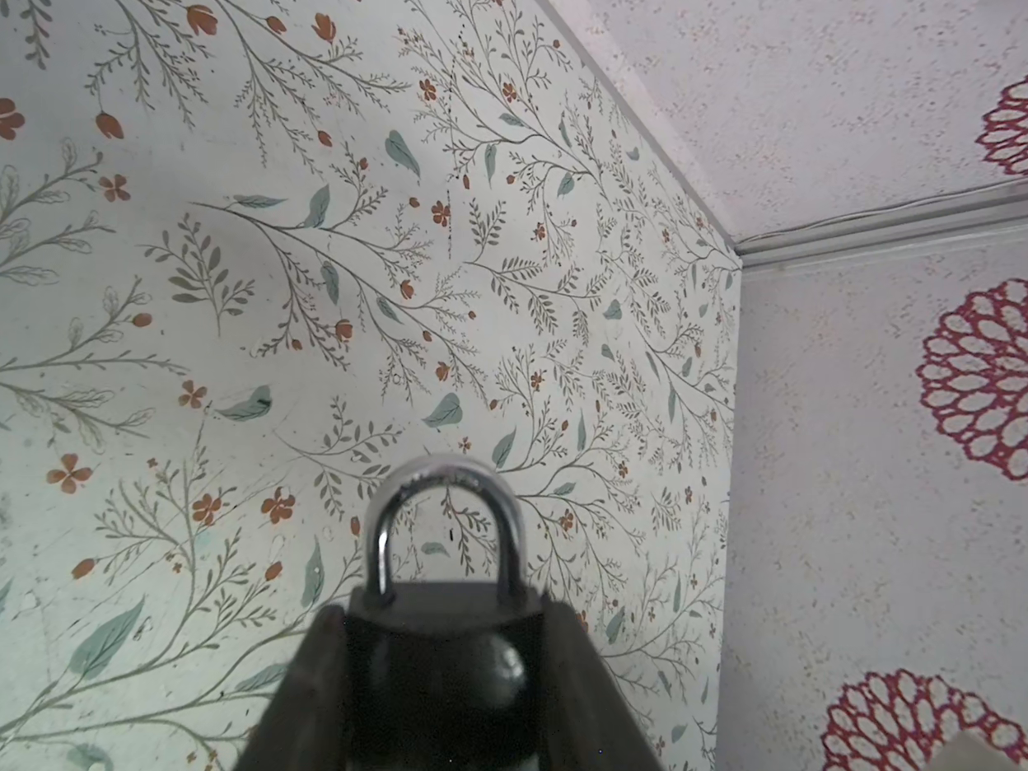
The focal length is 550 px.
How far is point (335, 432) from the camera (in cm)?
30.7
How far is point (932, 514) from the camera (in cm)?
55.2
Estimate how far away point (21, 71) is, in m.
0.228
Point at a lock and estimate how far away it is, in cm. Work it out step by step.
Position in the image: (443, 640)
Endpoints: (346, 628), (540, 628)
Size in pixels = 540 - 346 = 194 px
True size ~ 3.0 cm
Distance = focal length * true size / size in pixels = 550 * 3.0 / 194 = 8.5 cm
